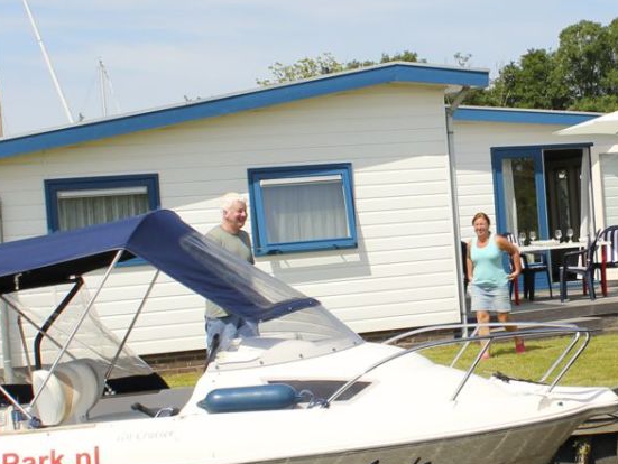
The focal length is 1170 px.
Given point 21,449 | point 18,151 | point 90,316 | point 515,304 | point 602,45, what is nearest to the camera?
point 21,449

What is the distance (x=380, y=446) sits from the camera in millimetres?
7249

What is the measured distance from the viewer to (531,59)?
200ft

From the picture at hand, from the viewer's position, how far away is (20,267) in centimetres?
798

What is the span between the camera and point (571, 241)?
1886cm

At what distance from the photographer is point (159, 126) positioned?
569 inches

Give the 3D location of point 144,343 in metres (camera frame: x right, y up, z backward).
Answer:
(-1.98, -1.35, -14.41)

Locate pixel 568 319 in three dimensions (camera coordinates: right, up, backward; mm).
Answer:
(3341, -1135, -14828)

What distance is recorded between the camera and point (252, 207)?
1459 cm

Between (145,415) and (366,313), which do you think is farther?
(366,313)

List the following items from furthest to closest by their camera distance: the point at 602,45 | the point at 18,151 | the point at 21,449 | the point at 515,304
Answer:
the point at 602,45 → the point at 515,304 → the point at 18,151 → the point at 21,449

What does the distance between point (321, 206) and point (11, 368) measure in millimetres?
6381

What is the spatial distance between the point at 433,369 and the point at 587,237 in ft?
37.3

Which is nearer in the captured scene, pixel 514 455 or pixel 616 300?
pixel 514 455

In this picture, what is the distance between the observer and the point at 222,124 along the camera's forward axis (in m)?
14.7

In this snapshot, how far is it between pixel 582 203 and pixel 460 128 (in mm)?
2547

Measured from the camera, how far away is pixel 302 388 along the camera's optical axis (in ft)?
25.5

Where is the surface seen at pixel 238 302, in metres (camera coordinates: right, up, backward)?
(-0.48, -0.48, -8.10)

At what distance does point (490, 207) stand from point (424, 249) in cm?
364

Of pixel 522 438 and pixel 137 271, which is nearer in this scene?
pixel 522 438

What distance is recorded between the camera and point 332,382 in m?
7.78

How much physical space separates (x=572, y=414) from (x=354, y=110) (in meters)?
7.80

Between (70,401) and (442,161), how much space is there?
796 centimetres
